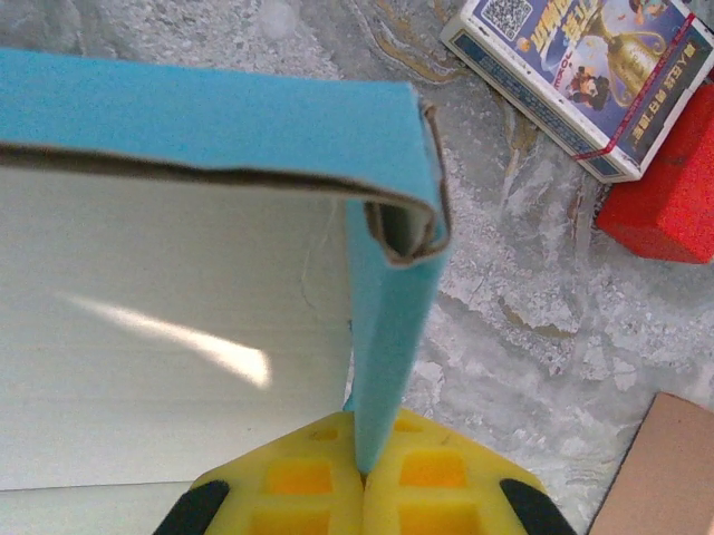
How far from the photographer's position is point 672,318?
0.628 ft

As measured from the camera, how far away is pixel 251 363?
11.4cm

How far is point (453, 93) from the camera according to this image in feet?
0.514

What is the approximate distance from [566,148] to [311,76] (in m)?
0.099

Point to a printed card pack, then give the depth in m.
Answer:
(580, 67), 0.147 m

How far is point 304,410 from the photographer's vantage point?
127 mm

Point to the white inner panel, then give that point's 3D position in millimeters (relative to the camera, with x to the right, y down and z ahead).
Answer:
(167, 334), at (-46, 16, 105)

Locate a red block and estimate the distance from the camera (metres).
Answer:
[669,190], 0.150 metres

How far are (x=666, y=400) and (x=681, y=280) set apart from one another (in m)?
0.053

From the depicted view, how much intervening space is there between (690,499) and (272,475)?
176mm

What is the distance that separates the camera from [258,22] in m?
0.139

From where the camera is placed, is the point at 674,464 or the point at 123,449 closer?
the point at 123,449

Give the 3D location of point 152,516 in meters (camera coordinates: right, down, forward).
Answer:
(-0.071, 0.086, 0.149)

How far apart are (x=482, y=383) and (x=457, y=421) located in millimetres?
18

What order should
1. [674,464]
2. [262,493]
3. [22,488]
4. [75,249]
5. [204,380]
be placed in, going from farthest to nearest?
[674,464] → [22,488] → [204,380] → [75,249] → [262,493]

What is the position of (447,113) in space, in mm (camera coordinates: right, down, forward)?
(32, -56, 157)

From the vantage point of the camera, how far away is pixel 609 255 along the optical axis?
18.0 cm

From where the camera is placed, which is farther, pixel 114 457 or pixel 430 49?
pixel 430 49

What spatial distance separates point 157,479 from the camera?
0.464 feet

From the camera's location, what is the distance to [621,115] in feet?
0.499
